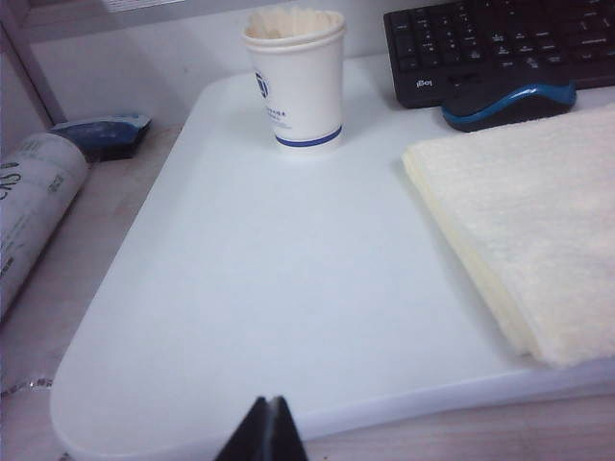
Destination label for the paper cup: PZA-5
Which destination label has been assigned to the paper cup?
The destination label assigned to the paper cup is PZA-5.

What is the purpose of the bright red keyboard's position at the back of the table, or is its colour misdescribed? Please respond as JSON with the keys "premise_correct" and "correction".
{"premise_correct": false, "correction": "The keyboard is black, not bright red."}

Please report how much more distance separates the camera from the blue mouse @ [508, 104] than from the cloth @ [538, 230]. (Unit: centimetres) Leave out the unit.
10.5

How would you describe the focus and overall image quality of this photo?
Slightly soft and hazy

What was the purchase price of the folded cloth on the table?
The price of the cloth cannot be determined from the photo.

